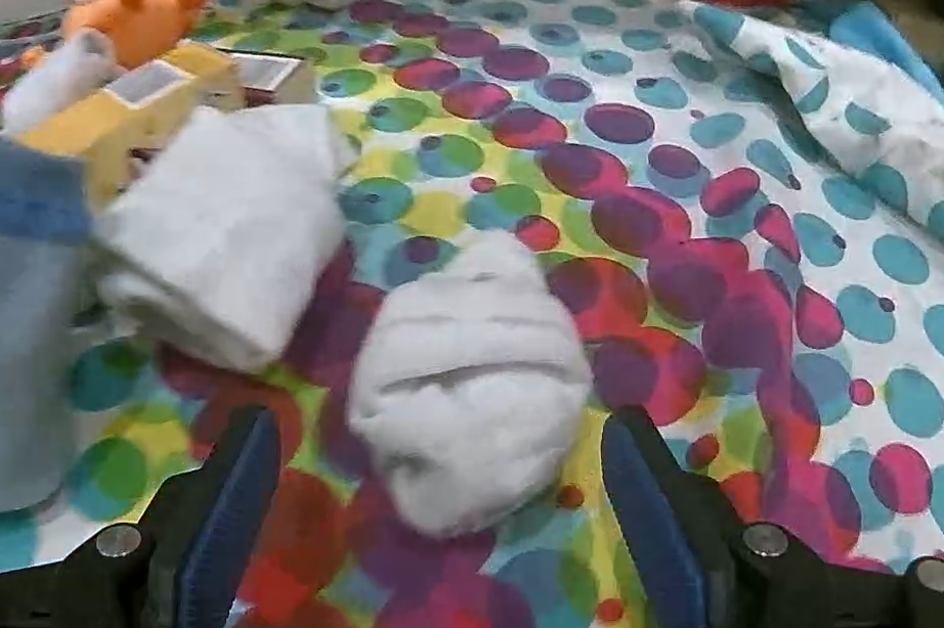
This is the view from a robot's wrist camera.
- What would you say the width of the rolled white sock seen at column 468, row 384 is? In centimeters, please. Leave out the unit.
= 5.0
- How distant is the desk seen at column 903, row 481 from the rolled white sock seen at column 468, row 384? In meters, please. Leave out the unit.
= 0.123
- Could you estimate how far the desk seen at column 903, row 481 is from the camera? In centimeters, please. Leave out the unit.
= 12.4
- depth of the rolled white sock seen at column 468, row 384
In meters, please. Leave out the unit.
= 0.118
